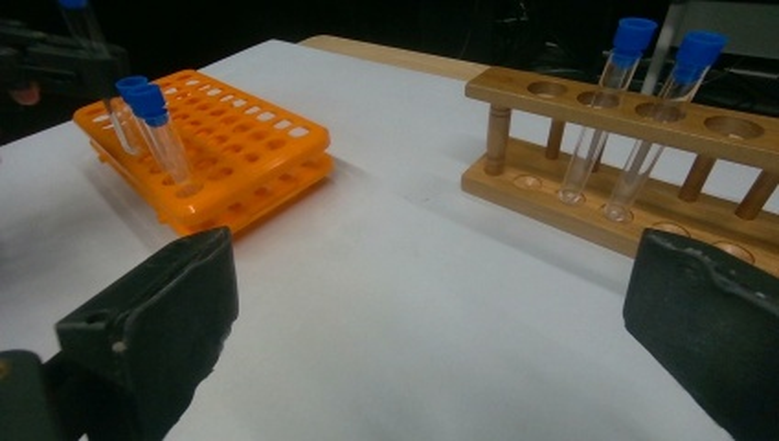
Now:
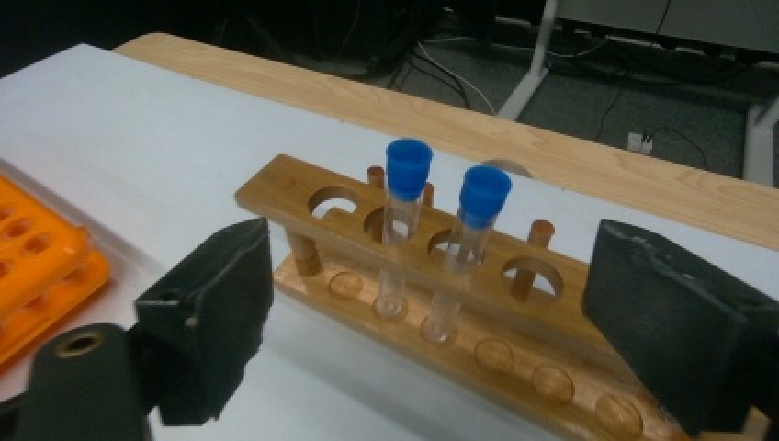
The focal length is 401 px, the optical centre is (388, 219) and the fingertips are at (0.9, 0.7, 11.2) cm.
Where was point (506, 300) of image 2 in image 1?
[713, 135]
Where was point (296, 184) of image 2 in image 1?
[513, 80]
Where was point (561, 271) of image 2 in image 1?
[759, 122]
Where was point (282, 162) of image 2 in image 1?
[496, 70]
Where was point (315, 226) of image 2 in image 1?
[538, 100]
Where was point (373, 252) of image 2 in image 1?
[589, 112]
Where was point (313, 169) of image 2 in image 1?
[522, 73]
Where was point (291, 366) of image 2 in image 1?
[481, 236]
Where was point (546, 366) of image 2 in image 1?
[723, 242]
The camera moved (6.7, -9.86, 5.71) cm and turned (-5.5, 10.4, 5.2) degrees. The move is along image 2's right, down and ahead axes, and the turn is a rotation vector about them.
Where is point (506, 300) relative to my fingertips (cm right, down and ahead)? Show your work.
In image 1: (713, 135)
Lens distortion: small
With the camera's turn undone = (713, 135) rotated by (5.5, -10.4, -5.2) degrees = (604, 82)
Disparity in y = 82 - 300 = -218 px
Pixels from centre = 82 - 219 = -137 px
Depth = (focal length * move down - pixels from centre * move ahead) / disparity = (401 * (-9.86) - (-137) * 5.71) / (-218) = (-3953.86 - (-782.27)) / (-218) = -3171.59 / (-218) = 14.5 cm
Right of the camera = (x - centre x) * depth / focal length = (506 - 388) * 14.5 / 401 = 4.3 cm
Down from the camera = (y - centre y) * depth / focal length = (300 - 219) * 14.5 / 401 = 2.9 cm
Offset = (right, down, depth) - fingertips = (4.3, 2.9, 14.5) - (0.9, 0.7, 11.2) = (3.4, 2.2, 3.3) cm
Between the fingers? no
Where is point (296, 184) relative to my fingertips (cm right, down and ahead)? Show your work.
In image 1: (513, 80)
Lens distortion: small
With the camera's turn undone = (513, 80) rotated by (5.5, -10.4, -5.2) degrees = (425, 34)
Disparity in y = 34 - 184 = -150 px
Pixels from centre = 34 - 219 = -185 px
Depth = (focal length * move down - pixels from centre * move ahead) / disparity = (401 * (-9.86) - (-185) * 5.71) / (-150) = (-3953.86 - (-1056.35)) / (-150) = -2897.51 / (-150) = 19.3 cm
Right of the camera = (x - centre x) * depth / focal length = (296 - 388) * 19.3 / 401 = -4.4 cm
Down from the camera = (y - centre y) * depth / focal length = (184 - 219) * 19.3 / 401 = -1.7 cm
Offset = (right, down, depth) - fingertips = (-4.4, -1.7, 19.3) - (0.9, 0.7, 11.2) = (-5.3, -2.4, 8.1) cm
Between the fingers? no
